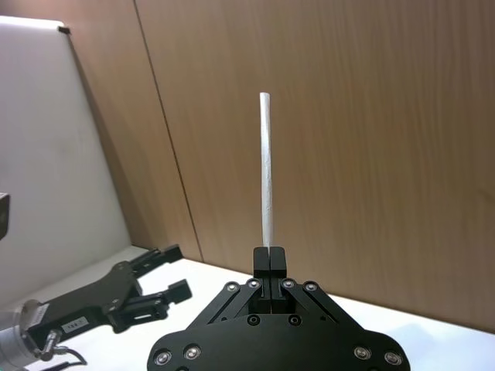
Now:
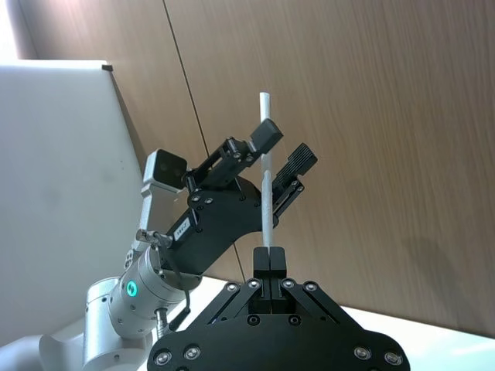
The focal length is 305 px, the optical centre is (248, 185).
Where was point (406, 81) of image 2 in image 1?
[360, 65]
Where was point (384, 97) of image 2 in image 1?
[338, 80]
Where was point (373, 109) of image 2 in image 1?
[328, 92]
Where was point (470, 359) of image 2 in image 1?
[399, 334]
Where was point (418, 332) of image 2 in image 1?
[358, 310]
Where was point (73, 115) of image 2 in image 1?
[24, 80]
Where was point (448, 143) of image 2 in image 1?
[396, 130]
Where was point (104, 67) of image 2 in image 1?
[60, 29]
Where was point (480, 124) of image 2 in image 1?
[424, 113]
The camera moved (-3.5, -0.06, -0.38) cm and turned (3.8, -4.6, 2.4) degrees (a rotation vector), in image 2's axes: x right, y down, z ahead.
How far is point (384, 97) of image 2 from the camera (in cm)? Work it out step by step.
Same point in image 1: (338, 80)
Lens distortion: small
Without the rotation = (338, 80) rotated by (-3.8, 4.6, -2.4) degrees = (359, 96)
Parallax in x = 359 - 384 = -25 px
Pixels from centre = 359 - 248 = 111 px
Depth = (focal length · move right - pixels from centre · move ahead) / parallax = (305 · (-3.5) - 111 · (-0.38)) / (-25) = (-1067.5 - (-42.18)) / (-25) = -1025.32 / (-25) = 41.0 cm
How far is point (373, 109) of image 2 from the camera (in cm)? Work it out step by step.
Same point in image 1: (328, 92)
Lens distortion: small
Without the rotation = (328, 92) rotated by (-3.8, 4.6, -2.4) degrees = (349, 108)
Parallax in x = 349 - 373 = -24 px
Pixels from centre = 349 - 248 = 101 px
Depth = (focal length · move right - pixels from centre · move ahead) / parallax = (305 · (-3.5) - 101 · (-0.38)) / (-24) = (-1067.5 - (-38.38)) / (-24) = -1029.12 / (-24) = 42.9 cm
